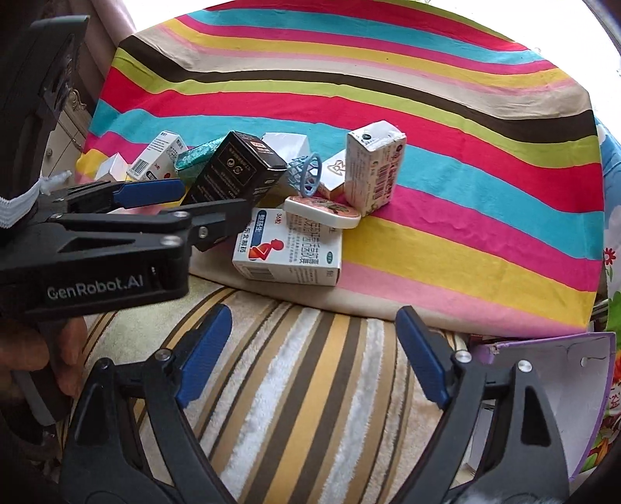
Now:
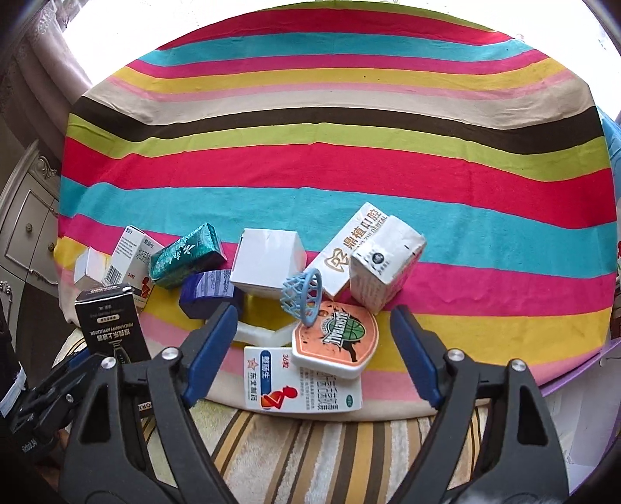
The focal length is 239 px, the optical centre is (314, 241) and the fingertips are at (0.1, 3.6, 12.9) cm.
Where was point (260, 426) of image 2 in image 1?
[241, 297]
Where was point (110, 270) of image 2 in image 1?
[138, 162]
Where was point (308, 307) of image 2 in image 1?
[307, 181]
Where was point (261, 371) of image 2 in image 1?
[255, 226]
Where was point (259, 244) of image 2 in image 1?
[275, 140]
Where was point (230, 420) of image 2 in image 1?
[215, 291]
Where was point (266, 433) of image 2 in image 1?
[245, 302]
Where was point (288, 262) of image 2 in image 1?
[296, 153]
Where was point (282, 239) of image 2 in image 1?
[294, 139]
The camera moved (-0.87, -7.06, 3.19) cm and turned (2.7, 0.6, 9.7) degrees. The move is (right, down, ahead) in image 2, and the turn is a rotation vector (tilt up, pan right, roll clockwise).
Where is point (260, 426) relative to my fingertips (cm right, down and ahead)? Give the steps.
Match in image 1: (241, 297)
Lens distortion: too large to triangulate
Depth by eye: about 12.4 cm
Right of the camera: about -3.7 cm
Down from the camera: about 12.7 cm
Offset = (right, down, depth) - fingertips = (-3.7, 12.7, 12.4) - (0.1, 3.6, 12.9) = (-3.8, 9.1, -0.5) cm
Between the fingers? no
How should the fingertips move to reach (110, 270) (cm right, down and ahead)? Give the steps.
Match in image 1: (138, 162)
Lens distortion: too large to triangulate
Depth by eye: about 16.6 cm
Right of the camera: about -19.6 cm
Down from the camera: about 2.8 cm
Offset = (right, down, depth) - fingertips = (-19.6, 2.8, 16.6) - (0.1, 3.6, 12.9) = (-19.7, -0.8, 3.7) cm
Between the fingers? no
